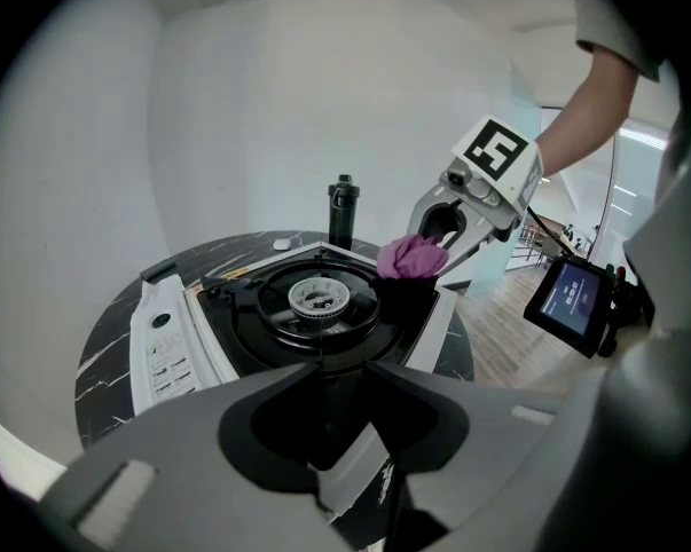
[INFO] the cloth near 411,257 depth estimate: 0.186 meters
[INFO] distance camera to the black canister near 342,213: 0.452 meters
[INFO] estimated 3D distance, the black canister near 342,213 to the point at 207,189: 0.741 meters
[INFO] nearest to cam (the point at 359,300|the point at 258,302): the point at 258,302
